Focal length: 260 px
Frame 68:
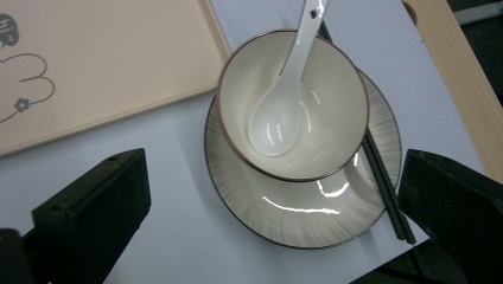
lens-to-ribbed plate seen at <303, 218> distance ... 9 inches
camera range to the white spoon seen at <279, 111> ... 9 inches
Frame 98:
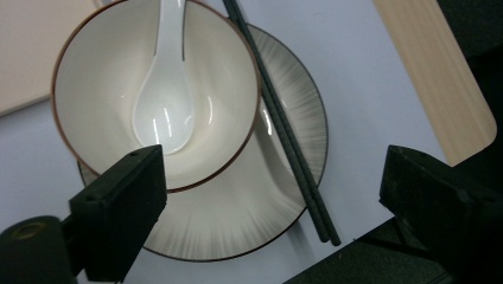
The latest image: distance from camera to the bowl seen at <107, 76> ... 7 inches
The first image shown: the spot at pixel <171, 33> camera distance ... 10 inches
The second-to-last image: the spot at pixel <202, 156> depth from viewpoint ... 9 inches
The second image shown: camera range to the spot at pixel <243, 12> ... 9 inches
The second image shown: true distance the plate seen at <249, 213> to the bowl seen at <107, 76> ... 6 inches
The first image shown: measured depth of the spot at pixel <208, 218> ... 9 inches
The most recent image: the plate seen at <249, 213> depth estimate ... 8 inches
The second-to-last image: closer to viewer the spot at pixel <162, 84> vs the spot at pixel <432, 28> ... the spot at pixel <162, 84>
